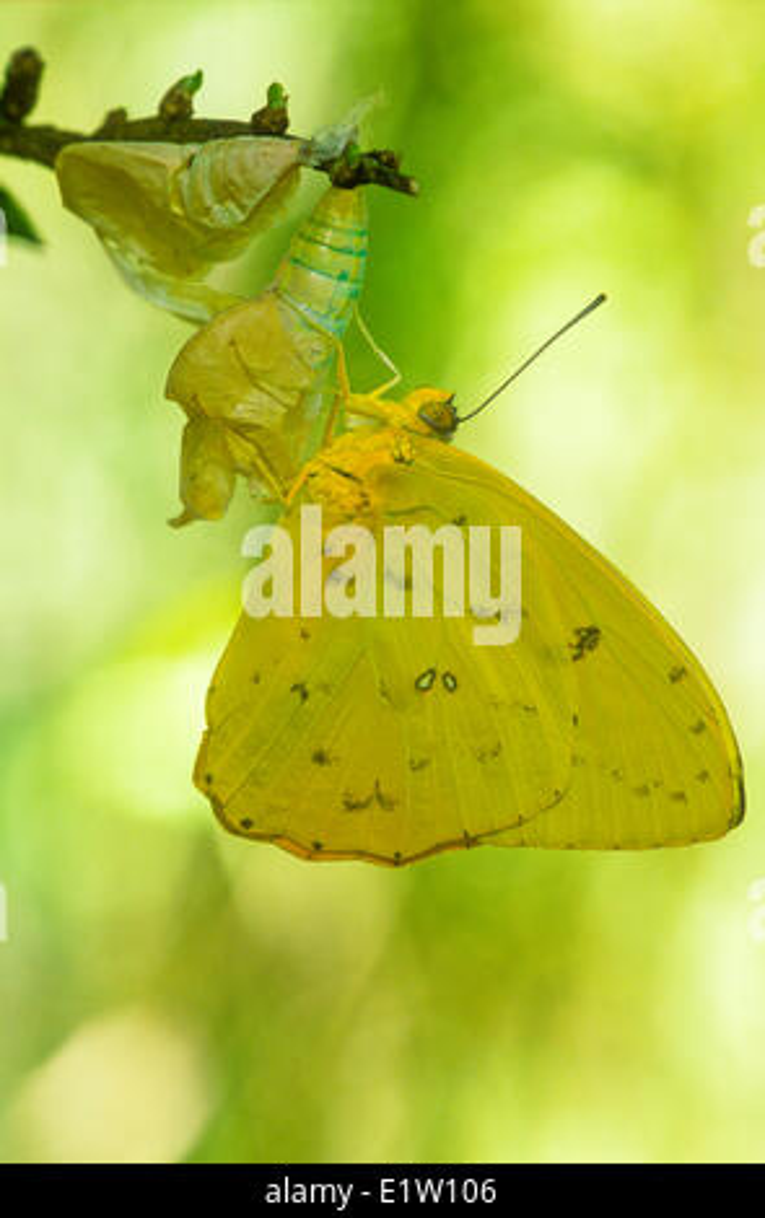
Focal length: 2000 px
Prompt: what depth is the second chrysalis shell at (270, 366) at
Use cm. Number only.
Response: 13.6

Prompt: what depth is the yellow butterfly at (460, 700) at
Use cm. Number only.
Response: 15.8

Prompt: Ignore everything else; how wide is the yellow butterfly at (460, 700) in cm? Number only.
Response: 4.0

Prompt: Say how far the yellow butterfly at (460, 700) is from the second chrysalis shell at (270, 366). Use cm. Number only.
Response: 3.5

